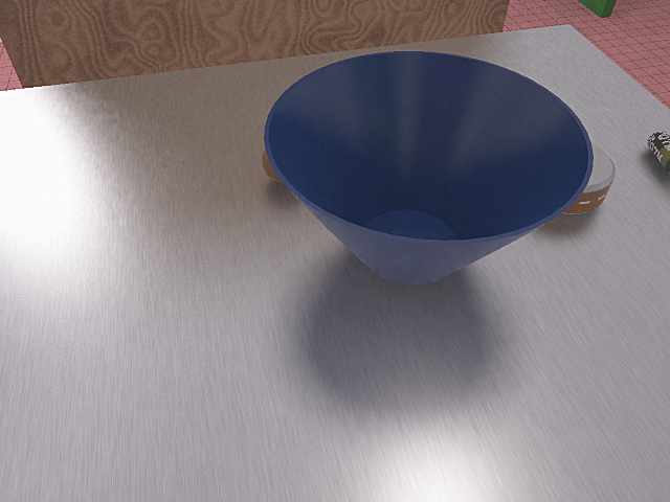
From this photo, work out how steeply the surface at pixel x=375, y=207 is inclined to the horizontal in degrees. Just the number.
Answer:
58
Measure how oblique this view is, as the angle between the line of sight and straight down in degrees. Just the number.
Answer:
43
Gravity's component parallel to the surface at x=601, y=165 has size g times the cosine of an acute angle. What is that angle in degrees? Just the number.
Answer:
90
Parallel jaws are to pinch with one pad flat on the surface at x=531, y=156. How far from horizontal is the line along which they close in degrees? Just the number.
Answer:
30
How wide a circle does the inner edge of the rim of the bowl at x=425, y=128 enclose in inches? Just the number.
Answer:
8.9
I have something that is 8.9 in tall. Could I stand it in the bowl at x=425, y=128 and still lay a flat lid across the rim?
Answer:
nope
